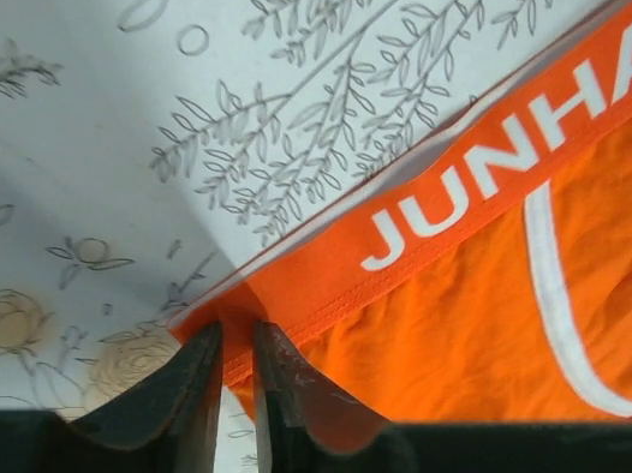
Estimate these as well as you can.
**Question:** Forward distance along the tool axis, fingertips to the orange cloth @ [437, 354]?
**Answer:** Approximately 1 centimeter.

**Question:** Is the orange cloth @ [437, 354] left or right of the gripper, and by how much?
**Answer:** Right by 7 centimeters.

